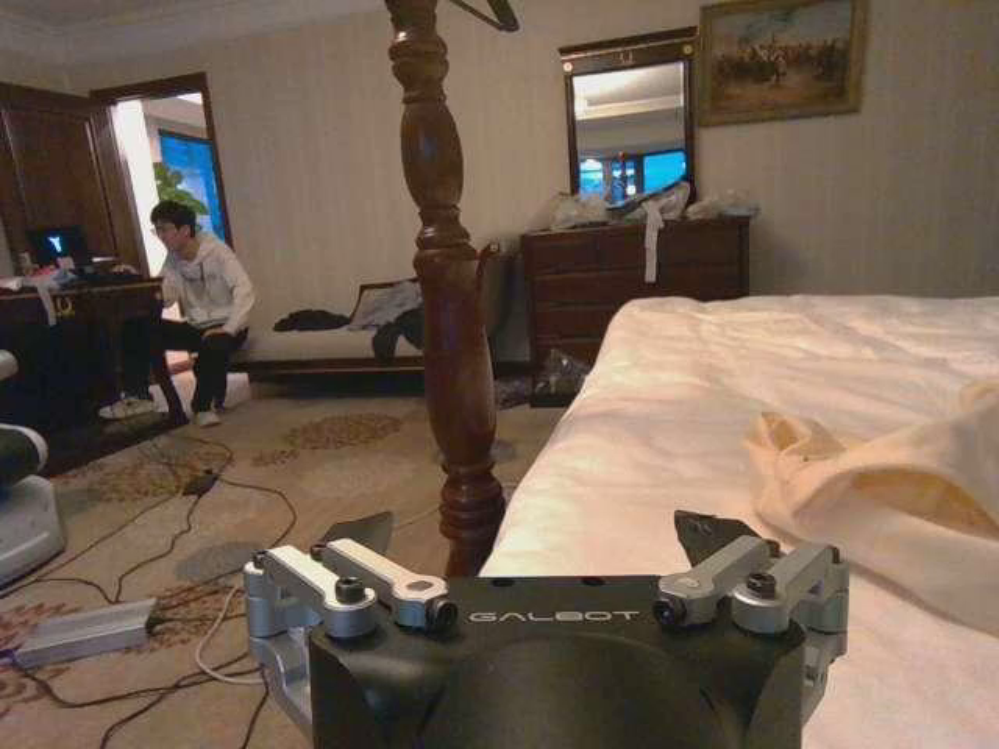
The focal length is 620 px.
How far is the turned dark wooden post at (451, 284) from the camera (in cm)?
85.2
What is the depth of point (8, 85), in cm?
379.6
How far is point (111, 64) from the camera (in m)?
4.255
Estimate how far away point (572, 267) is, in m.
3.331
